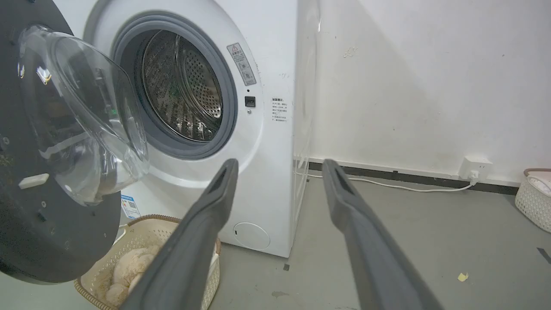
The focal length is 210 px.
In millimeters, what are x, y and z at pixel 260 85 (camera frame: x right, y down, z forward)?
(-27, -132, 417)

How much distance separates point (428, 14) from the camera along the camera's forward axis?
0.68m

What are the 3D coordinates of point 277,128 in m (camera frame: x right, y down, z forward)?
(0.005, -0.049, 0.428)

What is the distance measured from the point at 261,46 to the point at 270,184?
0.954 feet

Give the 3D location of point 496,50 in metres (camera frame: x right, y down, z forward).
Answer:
(0.746, -0.343, 0.668)

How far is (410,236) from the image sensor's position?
2.300 feet

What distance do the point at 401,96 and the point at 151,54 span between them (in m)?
0.86

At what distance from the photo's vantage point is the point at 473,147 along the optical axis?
821mm

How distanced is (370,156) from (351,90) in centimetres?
31.5

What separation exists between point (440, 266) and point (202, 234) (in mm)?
804

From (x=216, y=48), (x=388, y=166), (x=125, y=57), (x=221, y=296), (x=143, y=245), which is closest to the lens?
(x=216, y=48)

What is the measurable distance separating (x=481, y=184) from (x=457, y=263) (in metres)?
0.47

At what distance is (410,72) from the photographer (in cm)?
77.1

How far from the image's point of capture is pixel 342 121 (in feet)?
3.00

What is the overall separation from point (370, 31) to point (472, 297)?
864 millimetres

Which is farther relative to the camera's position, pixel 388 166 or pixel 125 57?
pixel 388 166

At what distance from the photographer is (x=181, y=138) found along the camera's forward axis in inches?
23.39

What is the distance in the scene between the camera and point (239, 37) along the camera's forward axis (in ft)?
1.27

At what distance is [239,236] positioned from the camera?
62.2 centimetres

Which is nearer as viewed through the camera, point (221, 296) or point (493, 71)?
point (221, 296)

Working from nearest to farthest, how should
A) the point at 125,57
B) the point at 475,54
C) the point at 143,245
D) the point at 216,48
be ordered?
the point at 216,48, the point at 125,57, the point at 143,245, the point at 475,54

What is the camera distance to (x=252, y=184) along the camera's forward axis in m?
0.51

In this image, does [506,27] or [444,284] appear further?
[506,27]
